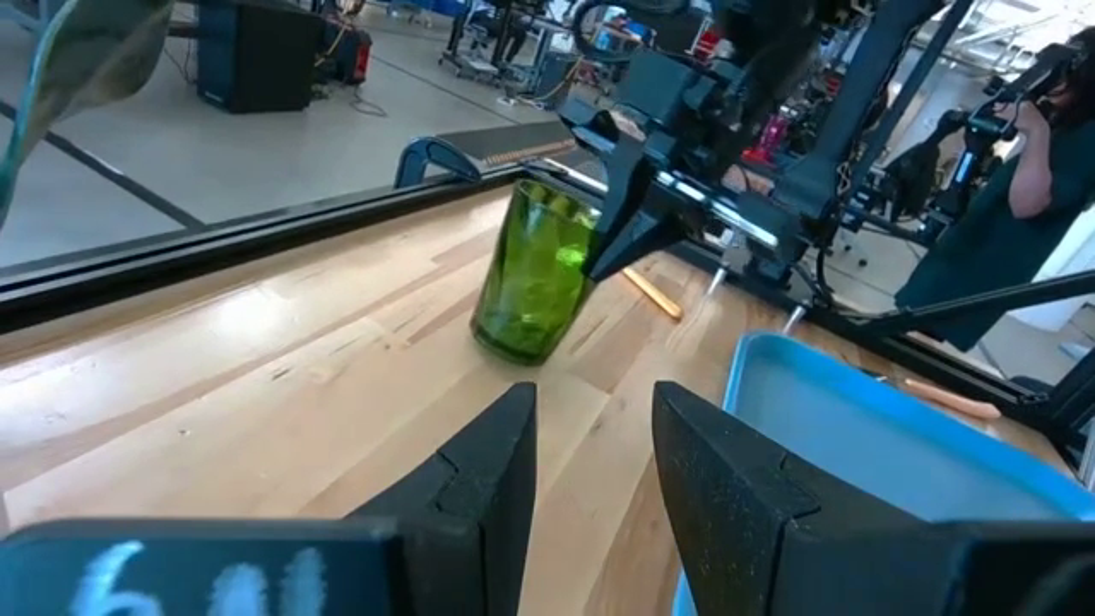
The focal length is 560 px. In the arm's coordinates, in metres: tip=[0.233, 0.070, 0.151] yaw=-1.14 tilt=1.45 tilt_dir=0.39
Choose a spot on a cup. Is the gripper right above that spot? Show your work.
Cup: pixel (539, 271)
Where the gripper would land: below the picture
Error right in the picture ≈ 0.006 m
Error up in the picture ≈ 0.257 m
Picture right, in the arm's axes = (cos(yaw), sin(yaw)) = (cos(-1.14), sin(-1.14)) = (0.418, -0.909)
Picture up, in the arm's axes = (-sin(yaw), cos(yaw)) = (0.909, 0.418)
Move = error right × picture right + error up × picture up = 0.006 × (0.418, -0.909) + 0.257 × (0.909, 0.418) = (0.236, 0.102) m
Goal = tip + move = (0.233, 0.070) + (0.236, 0.102) = (0.469, 0.172) m
Length of the move = √(0.236² + 0.102²) = 0.257 m
Lined up (within 0.02 m)? 0.257 ≥ 0.02, so no
